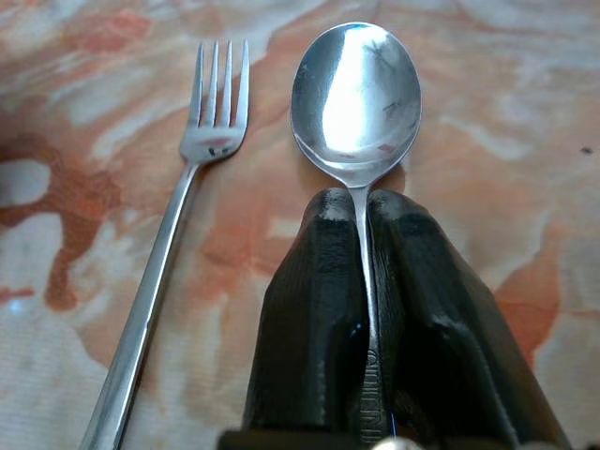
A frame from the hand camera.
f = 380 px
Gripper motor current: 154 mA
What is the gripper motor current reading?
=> The gripper motor current is 154 mA.
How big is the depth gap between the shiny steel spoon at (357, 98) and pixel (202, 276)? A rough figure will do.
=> roughly 2 cm
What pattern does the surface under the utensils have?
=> It has a marbled pattern of orange, white and reddish-brown swirls.
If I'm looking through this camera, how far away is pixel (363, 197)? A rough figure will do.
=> roughly 12 cm
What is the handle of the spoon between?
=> The handle of the spoon is between the two black gripper fingers.
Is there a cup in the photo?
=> No, there is no cup in view.
